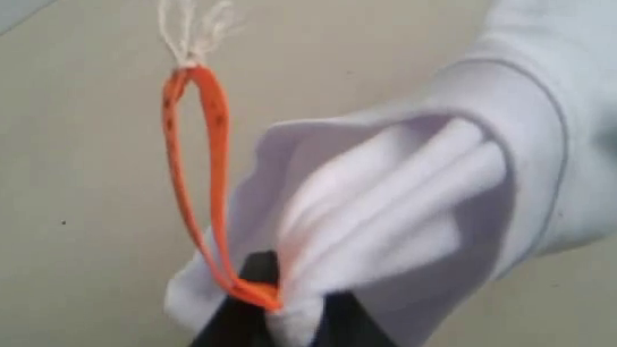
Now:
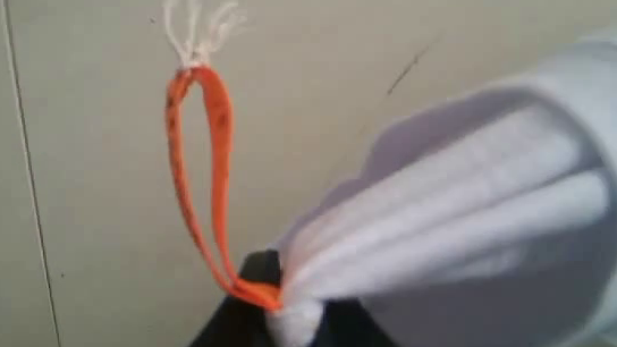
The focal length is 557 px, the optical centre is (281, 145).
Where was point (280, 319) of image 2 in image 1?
moved
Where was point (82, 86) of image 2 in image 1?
out of view
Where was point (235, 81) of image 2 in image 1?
[165, 277]
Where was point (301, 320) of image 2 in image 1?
moved
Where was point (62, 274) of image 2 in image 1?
out of view
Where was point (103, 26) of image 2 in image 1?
out of view
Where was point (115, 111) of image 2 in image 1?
[28, 339]
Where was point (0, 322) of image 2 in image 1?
out of view
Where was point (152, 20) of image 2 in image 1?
[56, 224]
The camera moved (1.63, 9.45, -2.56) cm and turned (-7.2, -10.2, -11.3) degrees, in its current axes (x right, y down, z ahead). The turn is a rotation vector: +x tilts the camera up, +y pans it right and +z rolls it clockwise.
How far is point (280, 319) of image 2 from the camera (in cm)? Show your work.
Match in image 1: it moved, so can't triangulate
Depth by eye ≈ 9.1 cm
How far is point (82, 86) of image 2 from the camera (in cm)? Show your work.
Match in image 1: out of view, so can't triangulate
Depth by eye ≈ 54.9 cm
